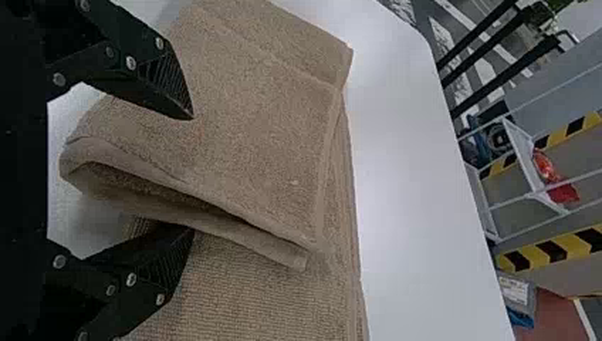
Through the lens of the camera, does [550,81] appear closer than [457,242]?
No

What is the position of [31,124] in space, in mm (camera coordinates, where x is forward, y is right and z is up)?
(95, -85, 14)

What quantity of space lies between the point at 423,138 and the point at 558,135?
199.9 cm

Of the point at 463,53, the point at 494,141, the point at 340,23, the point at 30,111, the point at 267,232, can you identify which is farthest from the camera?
the point at 463,53

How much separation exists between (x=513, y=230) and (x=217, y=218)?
2142mm

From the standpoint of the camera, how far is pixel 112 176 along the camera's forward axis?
0.590ft

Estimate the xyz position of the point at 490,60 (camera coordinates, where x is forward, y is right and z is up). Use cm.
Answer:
(490.6, 296.9, 174.5)

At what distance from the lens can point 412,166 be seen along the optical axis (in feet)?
1.227

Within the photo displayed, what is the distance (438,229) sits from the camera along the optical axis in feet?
1.101

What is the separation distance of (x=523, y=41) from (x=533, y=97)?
6.425 meters

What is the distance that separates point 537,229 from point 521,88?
3.542 feet

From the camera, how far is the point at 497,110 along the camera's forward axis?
2.340 m

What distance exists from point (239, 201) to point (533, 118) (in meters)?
2.431

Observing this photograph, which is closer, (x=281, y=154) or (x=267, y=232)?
(x=267, y=232)

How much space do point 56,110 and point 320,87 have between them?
0.699 feet

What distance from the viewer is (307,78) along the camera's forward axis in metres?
0.309

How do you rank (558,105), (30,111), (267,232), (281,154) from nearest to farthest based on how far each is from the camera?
(30,111)
(267,232)
(281,154)
(558,105)

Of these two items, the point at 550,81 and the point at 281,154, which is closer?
the point at 281,154

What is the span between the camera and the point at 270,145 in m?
0.244

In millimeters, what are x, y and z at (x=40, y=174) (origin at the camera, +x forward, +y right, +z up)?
(96, -84, -2)

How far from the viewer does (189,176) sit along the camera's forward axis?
0.196 m

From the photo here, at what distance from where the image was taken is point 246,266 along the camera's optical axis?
20.0 centimetres

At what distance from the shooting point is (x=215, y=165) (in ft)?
0.692
